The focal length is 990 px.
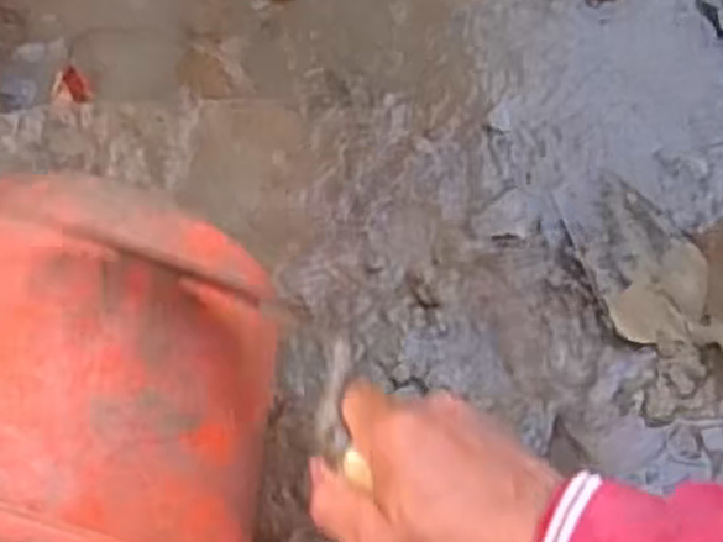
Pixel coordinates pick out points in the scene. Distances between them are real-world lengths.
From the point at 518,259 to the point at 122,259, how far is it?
29.4 centimetres

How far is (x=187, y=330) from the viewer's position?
0.493m

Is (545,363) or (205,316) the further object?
(545,363)

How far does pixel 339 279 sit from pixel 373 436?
288 millimetres

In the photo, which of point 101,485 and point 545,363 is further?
point 545,363

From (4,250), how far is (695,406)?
42.3 cm

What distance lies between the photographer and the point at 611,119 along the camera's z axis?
71.0cm

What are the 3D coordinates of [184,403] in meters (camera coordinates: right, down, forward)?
(-0.078, 0.060, 0.474)

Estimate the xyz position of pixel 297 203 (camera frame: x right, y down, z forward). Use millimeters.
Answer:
(-44, -50, 726)

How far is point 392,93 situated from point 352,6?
0.088 m

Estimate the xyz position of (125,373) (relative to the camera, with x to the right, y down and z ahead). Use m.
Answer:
(-0.101, 0.044, 0.461)

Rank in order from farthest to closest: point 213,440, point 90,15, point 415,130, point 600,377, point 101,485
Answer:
1. point 90,15
2. point 415,130
3. point 600,377
4. point 213,440
5. point 101,485

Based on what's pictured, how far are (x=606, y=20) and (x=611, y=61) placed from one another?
36 mm

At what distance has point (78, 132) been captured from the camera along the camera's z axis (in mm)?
768

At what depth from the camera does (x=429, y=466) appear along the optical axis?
41.3 cm

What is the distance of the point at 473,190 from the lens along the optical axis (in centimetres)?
70.9

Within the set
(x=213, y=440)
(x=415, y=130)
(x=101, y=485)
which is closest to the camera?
(x=101, y=485)

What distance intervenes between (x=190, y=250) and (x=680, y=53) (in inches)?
16.16

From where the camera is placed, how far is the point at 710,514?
1.250ft

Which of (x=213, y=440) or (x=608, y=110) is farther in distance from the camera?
(x=608, y=110)

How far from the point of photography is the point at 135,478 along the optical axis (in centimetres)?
44.0

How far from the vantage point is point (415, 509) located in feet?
1.346

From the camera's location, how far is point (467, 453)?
418mm
